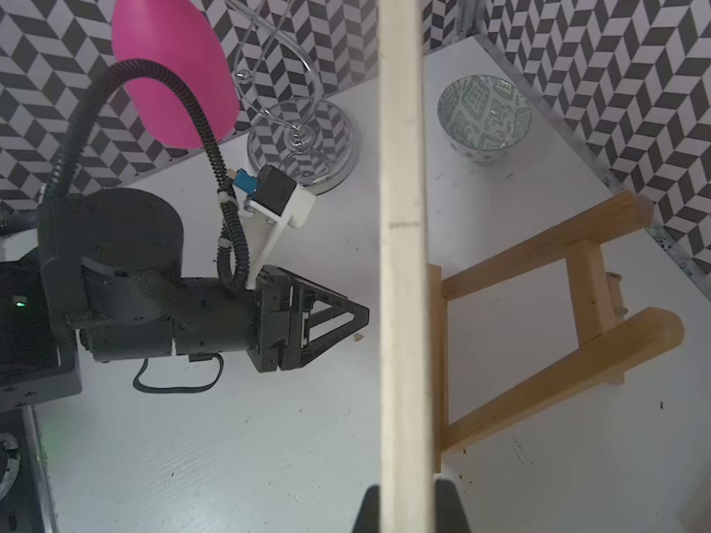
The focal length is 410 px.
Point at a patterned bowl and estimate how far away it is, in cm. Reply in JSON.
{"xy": [484, 112], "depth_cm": 58.2}
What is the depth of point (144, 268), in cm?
23.5
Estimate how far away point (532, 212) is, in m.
0.54
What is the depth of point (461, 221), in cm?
53.2
